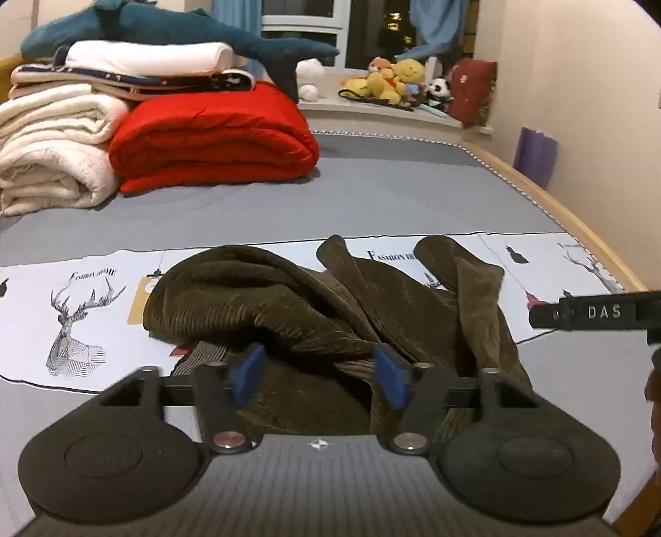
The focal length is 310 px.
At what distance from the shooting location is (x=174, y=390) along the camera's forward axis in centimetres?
8.4

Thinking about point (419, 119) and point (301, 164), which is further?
point (419, 119)

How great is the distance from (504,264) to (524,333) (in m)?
0.21

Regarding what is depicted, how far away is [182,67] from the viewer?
0.62 meters

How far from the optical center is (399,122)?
1.25 meters

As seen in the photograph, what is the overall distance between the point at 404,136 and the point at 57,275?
1417mm

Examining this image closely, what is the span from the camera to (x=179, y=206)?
2.267 feet

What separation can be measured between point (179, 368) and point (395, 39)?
230.0 centimetres

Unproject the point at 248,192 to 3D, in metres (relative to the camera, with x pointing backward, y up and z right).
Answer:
(-0.761, 0.220, -0.191)

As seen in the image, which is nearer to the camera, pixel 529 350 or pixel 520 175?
pixel 529 350

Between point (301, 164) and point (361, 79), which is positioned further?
point (361, 79)

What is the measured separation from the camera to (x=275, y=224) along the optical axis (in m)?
0.65

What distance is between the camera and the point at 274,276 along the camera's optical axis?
15.18 inches

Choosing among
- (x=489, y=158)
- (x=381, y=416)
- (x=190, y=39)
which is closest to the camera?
(x=381, y=416)

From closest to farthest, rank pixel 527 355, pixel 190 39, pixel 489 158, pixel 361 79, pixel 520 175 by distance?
pixel 527 355, pixel 190 39, pixel 520 175, pixel 489 158, pixel 361 79

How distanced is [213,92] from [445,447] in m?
0.91

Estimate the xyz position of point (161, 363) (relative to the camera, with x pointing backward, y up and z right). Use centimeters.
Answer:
(-36.5, -11.7, -21.7)

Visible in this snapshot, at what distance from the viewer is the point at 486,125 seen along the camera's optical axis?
1.29 meters

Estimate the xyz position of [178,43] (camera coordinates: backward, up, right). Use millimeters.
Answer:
(-638, 689, -424)

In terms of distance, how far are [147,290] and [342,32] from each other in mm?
2056

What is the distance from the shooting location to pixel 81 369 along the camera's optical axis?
1.085 ft

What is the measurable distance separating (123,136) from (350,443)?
84.8 centimetres

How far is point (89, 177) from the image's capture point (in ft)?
2.01
